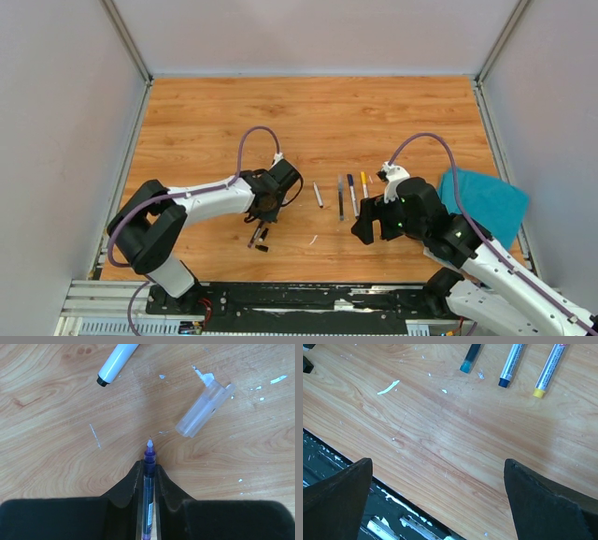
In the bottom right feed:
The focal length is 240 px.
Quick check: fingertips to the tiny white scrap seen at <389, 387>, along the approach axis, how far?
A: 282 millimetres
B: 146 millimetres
B
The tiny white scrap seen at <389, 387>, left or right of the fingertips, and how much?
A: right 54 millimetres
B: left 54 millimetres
B
